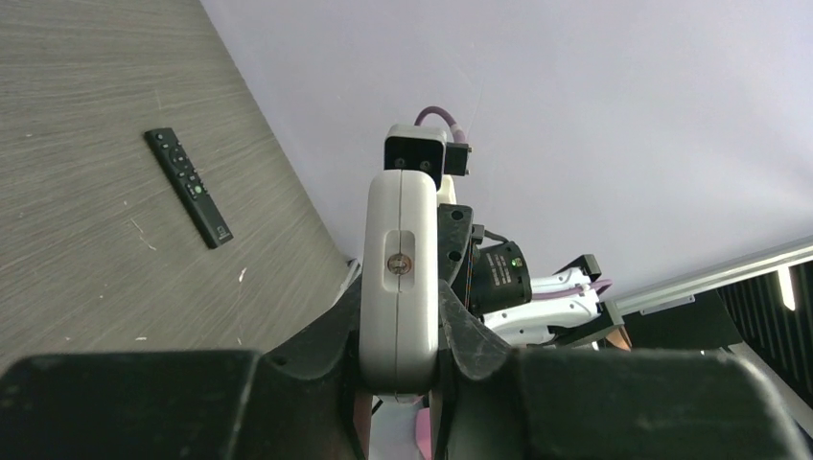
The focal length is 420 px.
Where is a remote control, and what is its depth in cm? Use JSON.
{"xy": [162, 141], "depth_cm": 47.3}
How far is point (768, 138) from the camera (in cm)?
70.0
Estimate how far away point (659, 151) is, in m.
0.728
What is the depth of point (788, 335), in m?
3.311
